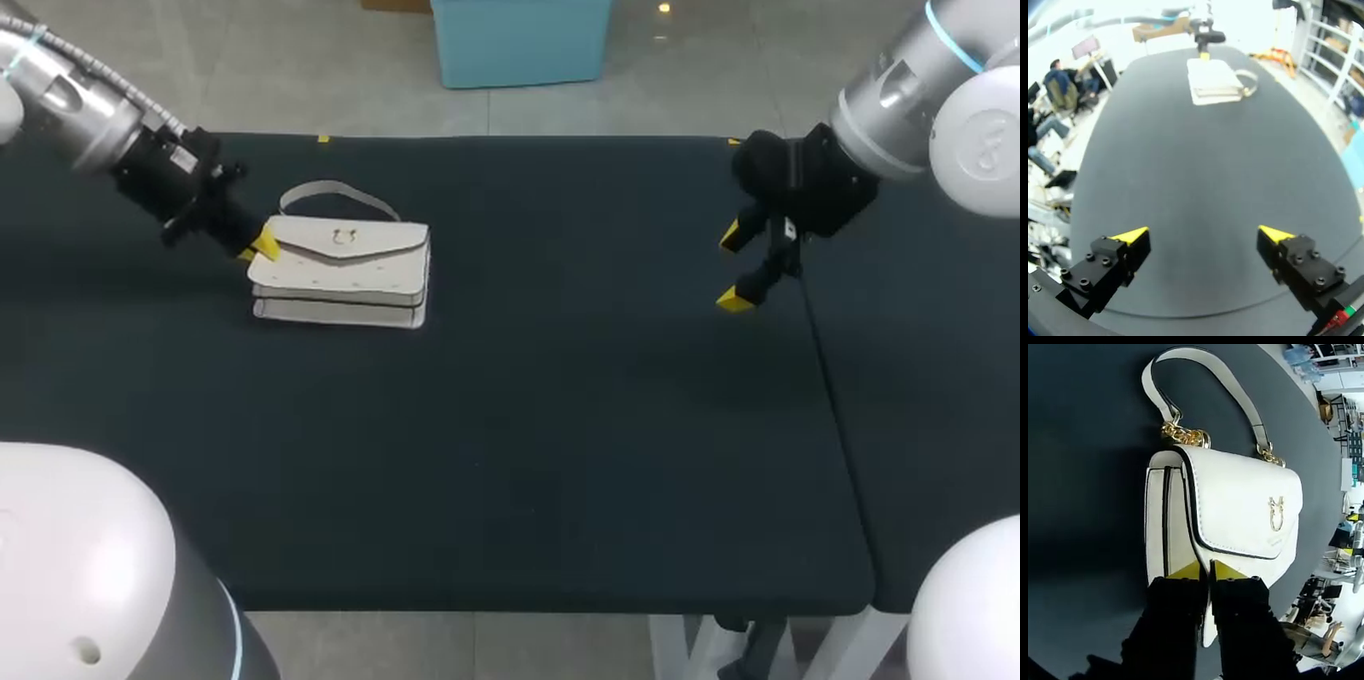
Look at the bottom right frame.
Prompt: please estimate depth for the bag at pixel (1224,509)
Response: 4.0 inches

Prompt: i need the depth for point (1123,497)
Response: 5.0 inches

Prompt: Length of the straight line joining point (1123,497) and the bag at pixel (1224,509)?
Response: 2.9 inches

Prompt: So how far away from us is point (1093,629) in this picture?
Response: 4.6 inches

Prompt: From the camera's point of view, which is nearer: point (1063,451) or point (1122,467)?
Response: point (1063,451)

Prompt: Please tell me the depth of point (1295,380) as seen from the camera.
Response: 87.4 inches

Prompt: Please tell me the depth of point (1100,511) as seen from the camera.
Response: 4.6 inches

